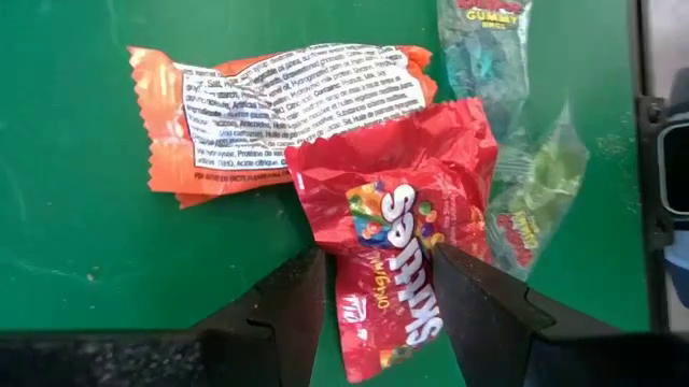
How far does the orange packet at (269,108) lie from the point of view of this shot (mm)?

Depth: 82 millimetres.

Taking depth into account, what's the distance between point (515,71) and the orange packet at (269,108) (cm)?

Close to 9.6 centimetres.

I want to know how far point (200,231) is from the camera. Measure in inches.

I'd say 3.6 inches.

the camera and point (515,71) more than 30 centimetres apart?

Nope.

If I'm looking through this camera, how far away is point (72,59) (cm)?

8.2 centimetres from the camera.

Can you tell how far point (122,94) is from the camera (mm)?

The camera is 86 millimetres from point (122,94).

